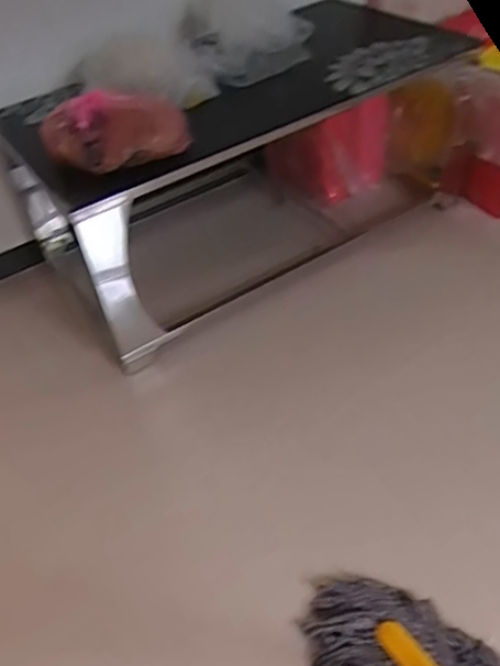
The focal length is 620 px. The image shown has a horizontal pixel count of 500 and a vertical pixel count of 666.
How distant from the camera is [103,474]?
74.10 inches

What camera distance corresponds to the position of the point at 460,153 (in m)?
2.035

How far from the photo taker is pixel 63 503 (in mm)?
1873

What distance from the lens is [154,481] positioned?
1927 millimetres

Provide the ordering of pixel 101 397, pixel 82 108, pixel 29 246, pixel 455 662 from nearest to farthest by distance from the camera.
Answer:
pixel 455 662 → pixel 82 108 → pixel 101 397 → pixel 29 246

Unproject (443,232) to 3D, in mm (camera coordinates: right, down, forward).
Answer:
(657, -341, 2120)

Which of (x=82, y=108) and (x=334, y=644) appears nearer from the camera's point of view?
(x=334, y=644)

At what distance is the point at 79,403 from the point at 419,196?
1367 mm

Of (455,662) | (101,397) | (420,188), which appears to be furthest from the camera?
(420,188)

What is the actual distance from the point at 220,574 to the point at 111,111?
1404 millimetres

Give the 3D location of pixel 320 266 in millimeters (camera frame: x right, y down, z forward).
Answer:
(222, -210, 1964)

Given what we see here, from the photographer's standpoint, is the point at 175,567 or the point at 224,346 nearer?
the point at 224,346

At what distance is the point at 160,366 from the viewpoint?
1742mm

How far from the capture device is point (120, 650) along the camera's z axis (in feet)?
6.164

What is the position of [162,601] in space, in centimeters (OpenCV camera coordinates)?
(-27.8, 85.1, 192.9)

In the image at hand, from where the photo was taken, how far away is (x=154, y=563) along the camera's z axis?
6.467ft

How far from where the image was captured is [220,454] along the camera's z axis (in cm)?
191.7

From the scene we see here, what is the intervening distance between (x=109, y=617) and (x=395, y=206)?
5.527ft

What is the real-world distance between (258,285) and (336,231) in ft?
1.904

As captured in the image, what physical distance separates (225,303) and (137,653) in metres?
1.122

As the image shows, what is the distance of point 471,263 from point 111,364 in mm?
1249

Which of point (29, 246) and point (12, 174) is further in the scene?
point (12, 174)

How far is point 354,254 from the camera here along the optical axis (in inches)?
82.59
